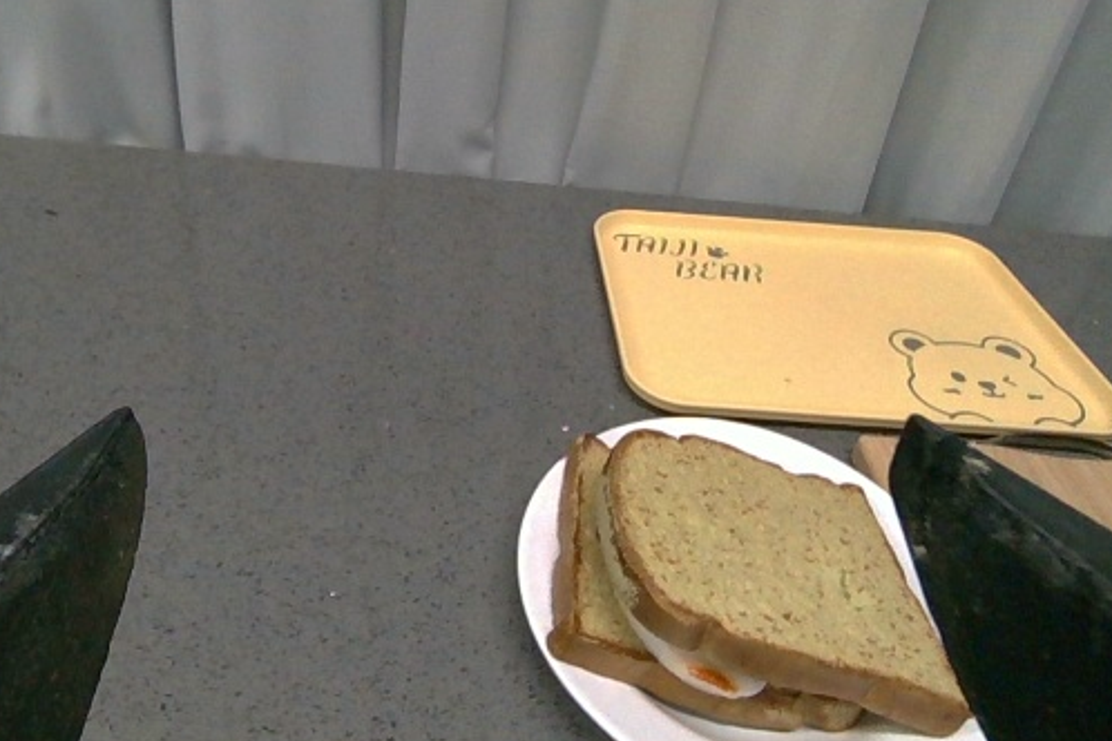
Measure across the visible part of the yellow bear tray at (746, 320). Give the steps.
Physical size: about 31.6 cm
Opposite edges: (609, 308), (1072, 341)
Size in the image = sqrt((1072 - 609)^2 + (341 - 308)^2) = 464 px
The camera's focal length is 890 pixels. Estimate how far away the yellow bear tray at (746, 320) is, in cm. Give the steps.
Depth = focal length * physical size / size in the image = 890 * 31.6 / 464 = 60.6 cm
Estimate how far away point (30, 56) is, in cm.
74.8
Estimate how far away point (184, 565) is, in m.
0.410
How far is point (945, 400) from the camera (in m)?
0.549
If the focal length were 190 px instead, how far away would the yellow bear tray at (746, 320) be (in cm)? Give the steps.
Depth = focal length * physical size / size in the image = 190 * 31.6 / 464 = 12.9 cm
